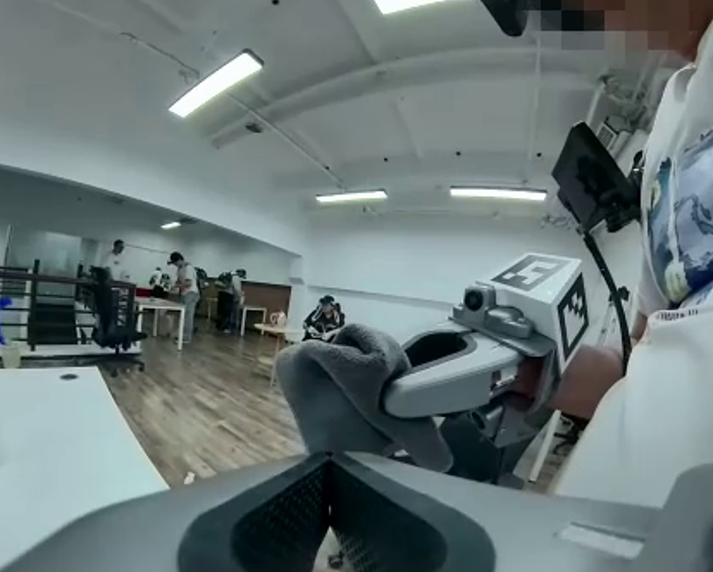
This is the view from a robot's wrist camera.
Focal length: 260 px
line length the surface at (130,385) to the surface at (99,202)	445.7 cm
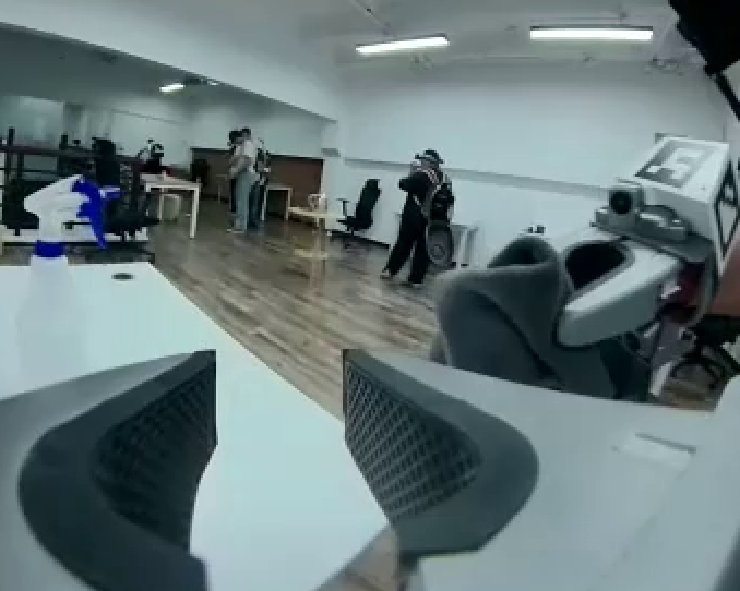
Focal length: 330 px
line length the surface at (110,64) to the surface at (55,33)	281.2 cm
